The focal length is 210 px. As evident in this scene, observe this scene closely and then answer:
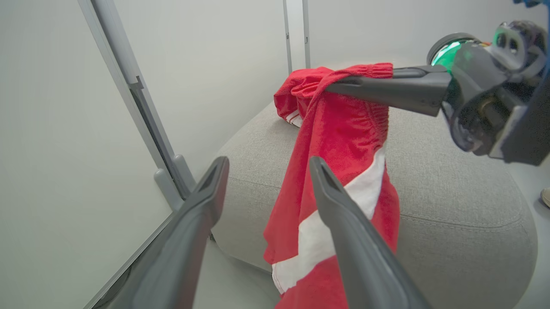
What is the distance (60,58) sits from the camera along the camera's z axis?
15.70 inches

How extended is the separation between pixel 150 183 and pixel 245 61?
0.70 m

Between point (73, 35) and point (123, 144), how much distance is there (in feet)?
0.85

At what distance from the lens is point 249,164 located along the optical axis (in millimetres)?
406

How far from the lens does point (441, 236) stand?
0.841 ft

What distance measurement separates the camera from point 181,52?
2.192 ft

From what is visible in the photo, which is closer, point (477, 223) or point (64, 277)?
point (477, 223)

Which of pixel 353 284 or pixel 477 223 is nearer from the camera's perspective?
pixel 353 284

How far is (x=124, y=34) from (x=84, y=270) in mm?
578

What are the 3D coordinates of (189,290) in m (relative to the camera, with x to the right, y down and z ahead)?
(-0.026, 0.043, 0.061)

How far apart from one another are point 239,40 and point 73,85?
2.262 feet

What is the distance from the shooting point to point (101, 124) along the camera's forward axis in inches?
18.92

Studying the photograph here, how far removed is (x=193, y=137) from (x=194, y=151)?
0.179 ft

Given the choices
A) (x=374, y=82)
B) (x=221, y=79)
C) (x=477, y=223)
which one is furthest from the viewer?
(x=221, y=79)

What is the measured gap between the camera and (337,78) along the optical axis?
158 millimetres

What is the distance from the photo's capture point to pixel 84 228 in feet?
1.52

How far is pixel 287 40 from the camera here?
1.46 metres

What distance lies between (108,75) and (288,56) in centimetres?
123.8

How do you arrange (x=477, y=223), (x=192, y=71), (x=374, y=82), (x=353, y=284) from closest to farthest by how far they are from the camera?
(x=353, y=284), (x=374, y=82), (x=477, y=223), (x=192, y=71)

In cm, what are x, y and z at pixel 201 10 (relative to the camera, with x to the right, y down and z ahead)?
(-25.6, -48.0, 72.2)

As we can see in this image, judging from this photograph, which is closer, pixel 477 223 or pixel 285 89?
pixel 477 223

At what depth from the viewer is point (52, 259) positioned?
16.13 inches

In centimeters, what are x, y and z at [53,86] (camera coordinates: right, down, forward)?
(-44.0, -12.2, 39.3)
